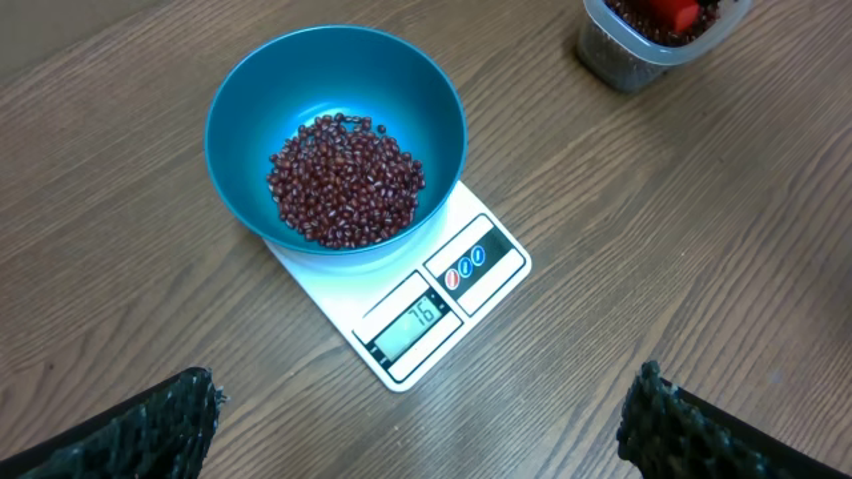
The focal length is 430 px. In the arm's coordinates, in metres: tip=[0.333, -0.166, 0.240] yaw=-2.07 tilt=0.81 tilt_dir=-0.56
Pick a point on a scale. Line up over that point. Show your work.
Scale: pixel (334, 285)
Where the gripper would land: (403, 396)
Gap right in the picture ≈ -0.054 m
Gap up in the picture ≈ 0.078 m
Picture right, in the arm's axes = (cos(yaw), sin(yaw)) = (cos(-2.07), sin(-2.07)) = (-0.479, -0.878)
Picture up, in the arm's axes = (-sin(yaw), cos(yaw)) = (0.878, -0.479)
Move = gap right · picture right + gap up · picture up = -0.054 · (-0.479, -0.878) + 0.078 · (0.878, -0.479) = (0.094, 0.010) m
New position = tip + move = (0.333, -0.166) + (0.094, 0.010) = (0.427, -0.156) m
Distance to move = √(0.094² + 0.010²) = 0.095 m
Lined up before moving (within 0.02 m)? 0.095 ≥ 0.02, so no
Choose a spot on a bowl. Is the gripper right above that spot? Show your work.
Bowl: pixel (344, 180)
Where the gripper would land: (403, 396)
Gap right in the picture ≈ -0.050 m
Gap up in the picture ≈ 0.152 m
Picture right, in the arm's axes = (cos(yaw), sin(yaw)) = (cos(-2.07), sin(-2.07)) = (-0.479, -0.878)
Picture up, in the arm's axes = (-sin(yaw), cos(yaw)) = (0.878, -0.479)
Move = gap right · picture right + gap up · picture up = -0.050 · (-0.479, -0.878) + 0.152 · (0.878, -0.479) = (0.157, -0.029) m
New position = tip + move = (0.333, -0.166) + (0.157, -0.029) = (0.490, -0.195) m
Distance to move = √(0.157² + (-0.029)²) = 0.160 m
Lined up (within 0.02 m)? 0.160 ≥ 0.02, so no
